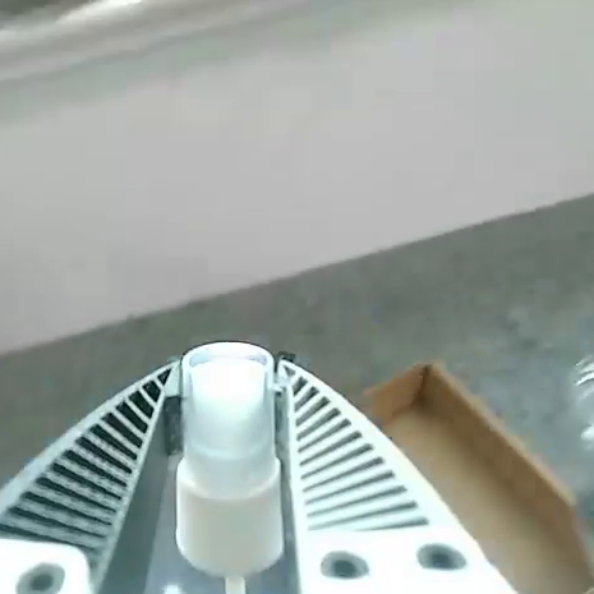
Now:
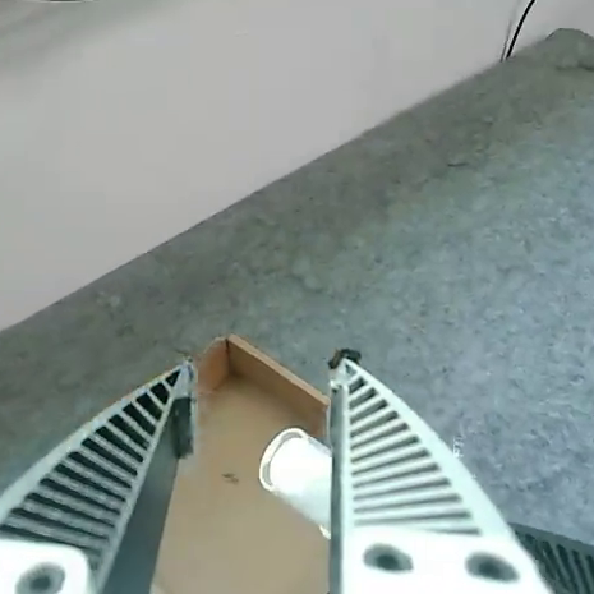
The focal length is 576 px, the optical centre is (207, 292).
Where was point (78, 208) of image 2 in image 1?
[299, 203]
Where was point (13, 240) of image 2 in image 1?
[233, 219]
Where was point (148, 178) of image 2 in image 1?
[374, 188]
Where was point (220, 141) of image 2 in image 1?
[457, 166]
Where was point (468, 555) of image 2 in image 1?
on the gripper
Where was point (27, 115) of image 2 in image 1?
[285, 105]
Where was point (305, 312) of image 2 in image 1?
[512, 362]
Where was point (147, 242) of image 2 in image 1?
[351, 250]
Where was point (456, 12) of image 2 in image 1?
out of view
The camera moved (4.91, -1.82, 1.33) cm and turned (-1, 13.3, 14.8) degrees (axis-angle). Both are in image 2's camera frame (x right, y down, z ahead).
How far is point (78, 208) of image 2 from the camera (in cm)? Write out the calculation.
Match in image 1: (299, 203)
Lens distortion: small
With the camera's turn undone = (299, 203) rotated by (1, -13.3, -14.8) degrees = (139, 190)
Shift in x = 139 - 78 = 61 px
Pixels from centre = 139 - 207 = -68 px
Depth = (focal length × move right - pixels from centre × move ahead) / shift = (576 × 4.91 - (-68) × 1.33) / 61 = (2828.16 - (-90.44)) / 61 = 2918.6 / 61 = 47.8 cm
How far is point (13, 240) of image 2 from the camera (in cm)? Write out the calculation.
Match in image 1: (233, 219)
Lens distortion: small
With the camera's turn undone = (233, 219) rotated by (1, -13.3, -14.8) degrees = (78, 220)
Shift in x = 78 - 13 = 65 px
Pixels from centre = 78 - 207 = -129 px
Depth = (focal length × move right - pixels from centre × move ahead) / shift = (576 × 4.91 - (-129) × 1.33) / 65 = (2828.16 - (-171.57)) / 65 = 2999.73 / 65 = 46.1 cm
